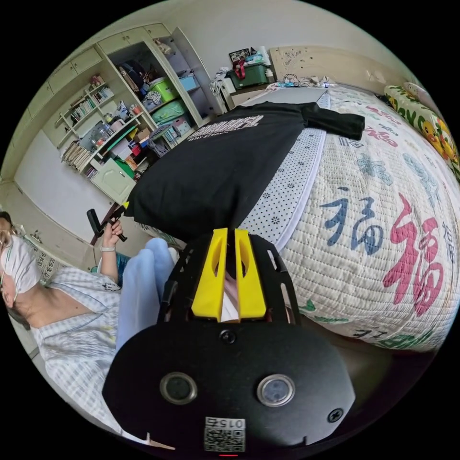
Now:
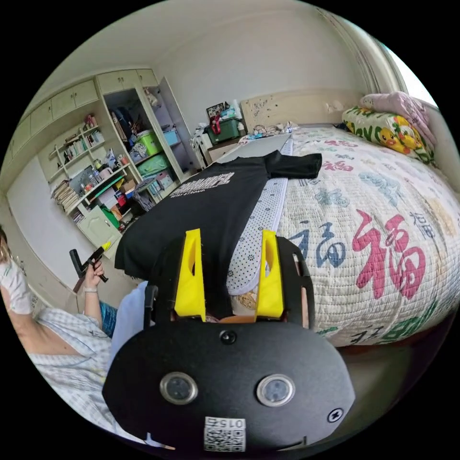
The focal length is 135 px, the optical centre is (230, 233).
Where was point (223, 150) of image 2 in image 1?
[248, 96]
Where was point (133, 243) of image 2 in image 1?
[146, 191]
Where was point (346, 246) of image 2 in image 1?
[384, 233]
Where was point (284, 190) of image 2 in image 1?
[321, 145]
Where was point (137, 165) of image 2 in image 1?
[151, 113]
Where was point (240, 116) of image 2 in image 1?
[268, 63]
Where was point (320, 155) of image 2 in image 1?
[363, 117]
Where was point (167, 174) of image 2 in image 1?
[184, 120]
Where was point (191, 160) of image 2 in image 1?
[211, 105]
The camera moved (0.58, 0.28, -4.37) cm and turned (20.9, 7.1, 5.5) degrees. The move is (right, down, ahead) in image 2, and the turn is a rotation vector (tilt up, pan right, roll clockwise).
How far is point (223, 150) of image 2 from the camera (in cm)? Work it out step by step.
Match in image 1: (248, 96)
Lens distortion: too large to triangulate
Depth ~ 181.3 cm
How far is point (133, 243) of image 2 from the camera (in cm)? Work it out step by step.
Match in image 1: (146, 191)
Lens distortion: too large to triangulate
Depth ~ 38.8 cm
